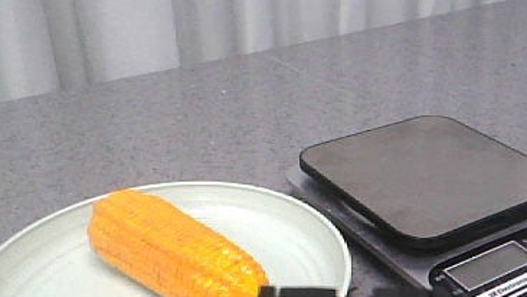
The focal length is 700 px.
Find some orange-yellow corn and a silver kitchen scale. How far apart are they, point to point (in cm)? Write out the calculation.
Orange-yellow corn: at (143, 235), depth: about 38.5 cm
Silver kitchen scale: at (473, 219), depth: about 42.2 cm
Gap in the image plane: about 18.6 cm
Depth gap = 42.2 - 38.5 = 3.7 cm
Straight-line distance = sqrt(gap in the image plane^2 + depth gap^2) = sqrt(18.6^2 + 3.7^2) = 19.0 cm
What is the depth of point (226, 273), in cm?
35.5
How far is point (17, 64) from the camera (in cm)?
66.4
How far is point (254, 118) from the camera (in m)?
0.637
